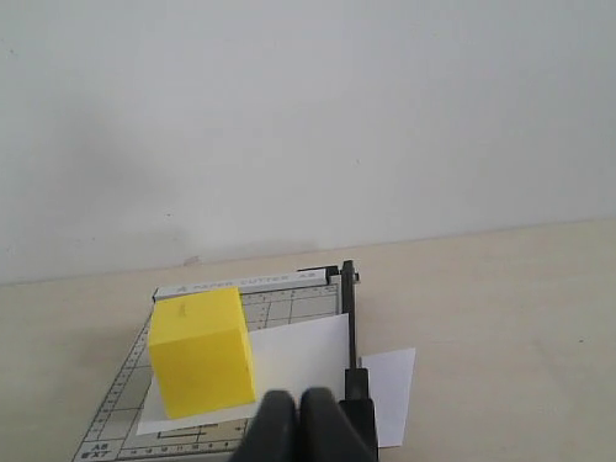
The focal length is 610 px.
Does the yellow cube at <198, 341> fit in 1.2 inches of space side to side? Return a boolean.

False

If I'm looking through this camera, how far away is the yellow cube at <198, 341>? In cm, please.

38.2 centimeters.

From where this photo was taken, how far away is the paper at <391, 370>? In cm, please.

47.3 centimeters.

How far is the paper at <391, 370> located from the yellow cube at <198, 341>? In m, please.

0.166 meters.

